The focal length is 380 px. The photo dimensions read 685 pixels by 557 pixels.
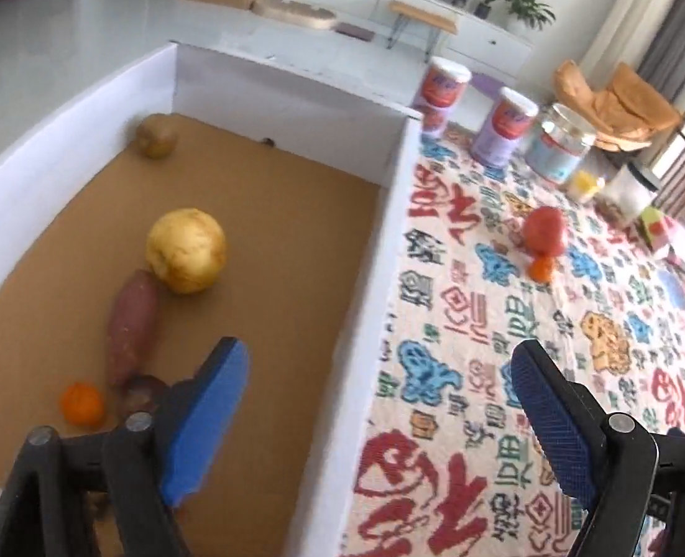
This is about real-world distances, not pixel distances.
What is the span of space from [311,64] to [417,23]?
1043 millimetres

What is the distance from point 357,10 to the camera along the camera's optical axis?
2277mm

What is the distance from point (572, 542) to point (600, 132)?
2.010 m

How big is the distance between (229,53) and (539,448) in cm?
50.8

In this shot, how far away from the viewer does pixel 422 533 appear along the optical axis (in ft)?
0.760

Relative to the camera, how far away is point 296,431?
0.835ft

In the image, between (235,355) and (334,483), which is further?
(334,483)

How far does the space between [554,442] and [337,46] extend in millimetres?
2430

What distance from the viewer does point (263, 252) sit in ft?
1.118

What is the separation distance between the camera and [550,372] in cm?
9.0

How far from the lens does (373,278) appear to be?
0.756 feet

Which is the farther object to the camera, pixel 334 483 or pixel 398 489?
pixel 398 489

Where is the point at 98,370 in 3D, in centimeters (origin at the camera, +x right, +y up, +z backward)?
(-17.9, -7.1, -23.5)

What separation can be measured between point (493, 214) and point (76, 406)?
1.643ft

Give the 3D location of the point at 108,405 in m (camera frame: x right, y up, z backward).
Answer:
(-0.164, -0.092, -0.223)

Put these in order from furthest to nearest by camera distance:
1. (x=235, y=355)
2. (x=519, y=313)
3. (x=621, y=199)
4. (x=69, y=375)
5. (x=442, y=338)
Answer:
(x=621, y=199), (x=519, y=313), (x=442, y=338), (x=69, y=375), (x=235, y=355)

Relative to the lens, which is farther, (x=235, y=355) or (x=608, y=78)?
(x=608, y=78)

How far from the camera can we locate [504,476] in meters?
0.269

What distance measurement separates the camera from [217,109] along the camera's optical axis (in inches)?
16.19

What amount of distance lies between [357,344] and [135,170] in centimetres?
31.1

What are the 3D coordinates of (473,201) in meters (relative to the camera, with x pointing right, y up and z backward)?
(0.176, 0.101, -0.485)

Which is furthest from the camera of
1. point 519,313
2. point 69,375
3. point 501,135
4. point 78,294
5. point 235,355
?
point 501,135

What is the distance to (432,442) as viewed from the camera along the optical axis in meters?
0.279
